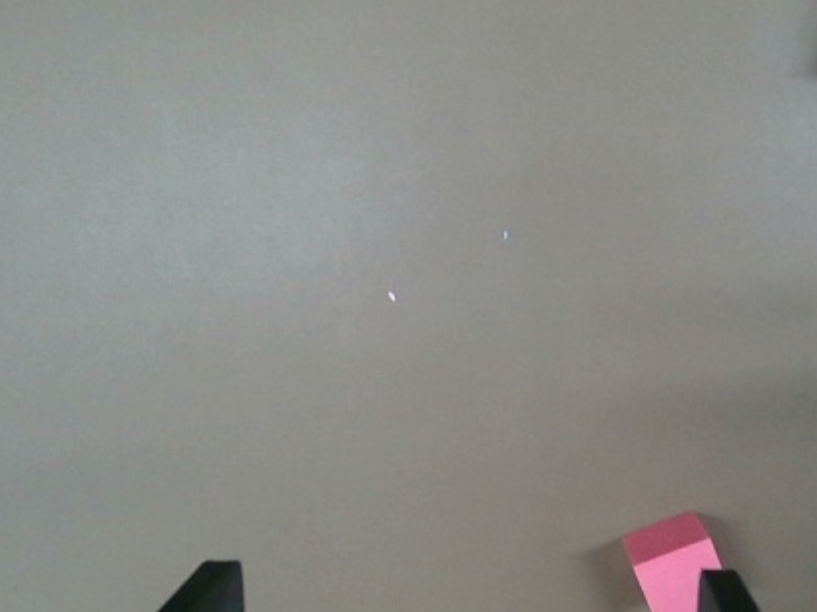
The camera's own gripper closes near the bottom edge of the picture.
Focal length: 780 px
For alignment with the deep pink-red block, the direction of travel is right.
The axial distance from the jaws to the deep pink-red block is 38.8 cm.
